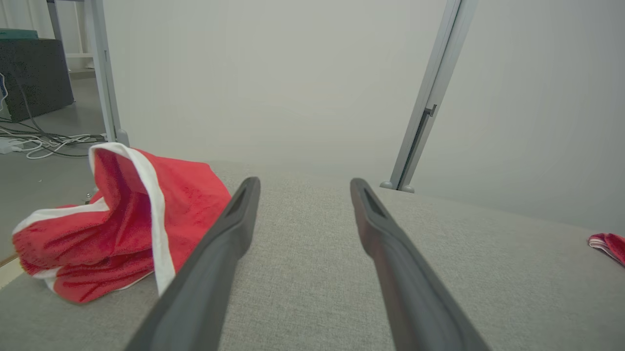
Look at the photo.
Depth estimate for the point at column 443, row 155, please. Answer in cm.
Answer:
That's 72.6 cm.
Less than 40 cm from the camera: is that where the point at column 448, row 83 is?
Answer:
no
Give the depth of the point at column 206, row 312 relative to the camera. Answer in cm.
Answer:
That's 5.7 cm.
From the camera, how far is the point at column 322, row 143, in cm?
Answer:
77.2 cm.
